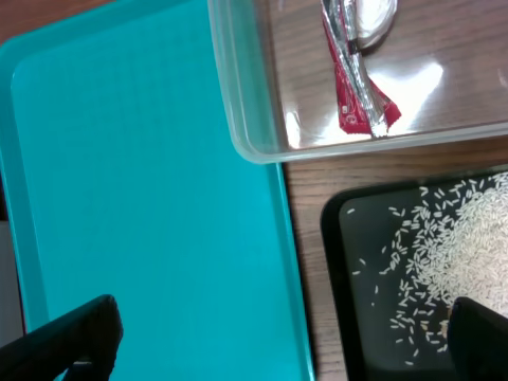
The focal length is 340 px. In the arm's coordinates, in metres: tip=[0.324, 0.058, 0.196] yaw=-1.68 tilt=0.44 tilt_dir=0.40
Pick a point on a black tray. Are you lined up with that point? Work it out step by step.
Black tray: pixel (357, 232)
Spot straight below the gripper: (336, 219)
Error right in the image ≈ 0.017 m
Error up in the image ≈ -0.011 m
Image right, in the arm's axes = (cos(yaw), sin(yaw)) = (cos(-1.68), sin(-1.68)) = (-0.109, -0.994)
Image up, in the arm's axes = (-sin(yaw), cos(yaw)) = (0.994, -0.109)
Move = error right · image right + error up · image up = 0.017 · (-0.109, -0.994) + (-0.011) · (0.994, -0.109) = (-0.013, -0.016) m
Goal = tip + move = (0.324, 0.058) + (-0.013, -0.016) = (0.311, 0.042) m
Distance to move = √((-0.013)² + (-0.016)²) = 0.021 m
Lined up (within 0.02 m)? 0.021 ≥ 0.02, so no
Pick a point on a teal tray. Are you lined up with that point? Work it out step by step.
Teal tray: pixel (150, 220)
Spot straight below the gripper: (336, 219)
Error right in the image ≈ -0.179 m
Error up in the image ≈ -0.010 m
Image right, in the arm's axes = (cos(yaw), sin(yaw)) = (cos(-1.68), sin(-1.68)) = (-0.109, -0.994)
Image up, in the arm's axes = (-sin(yaw), cos(yaw)) = (0.994, -0.109)
Move = error right · image right + error up · image up = -0.179 · (-0.109, -0.994) + (-0.010) · (0.994, -0.109) = (0.010, 0.179) m
Goal = tip + move = (0.324, 0.058) + (0.010, 0.179) = (0.334, 0.237) m
Distance to move = √(0.010² + 0.179²) = 0.179 m
Lined up (within 0.02 m)? 0.179 ≥ 0.02, so no
